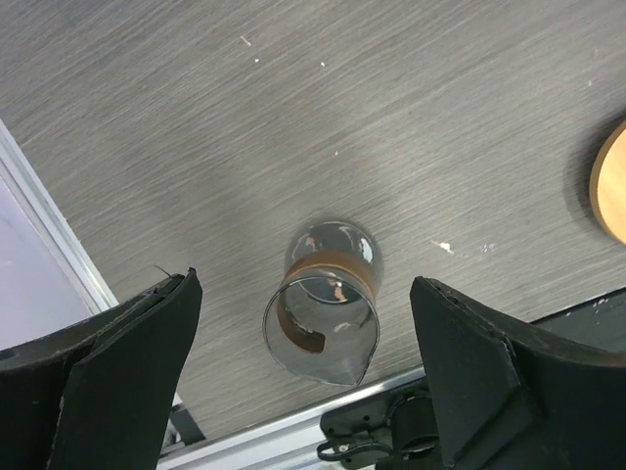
<question>How much distance separates the camera from the spot at 412,351? I need it in m. Number only.</question>
<answer>0.369</answer>
<question>What's the depth of the spot at 13,332 in this frame? I need it in m. Number only.</question>
<answer>0.357</answer>
<question>Of the spot at 444,385 and the metal rail at 284,431, which has the smaller depth?</question>
<answer>spot at 444,385</answer>
<question>Does the camera see the spot at 428,75 at a greater distance than the spot at 49,211? (yes/no)</question>
<answer>no</answer>
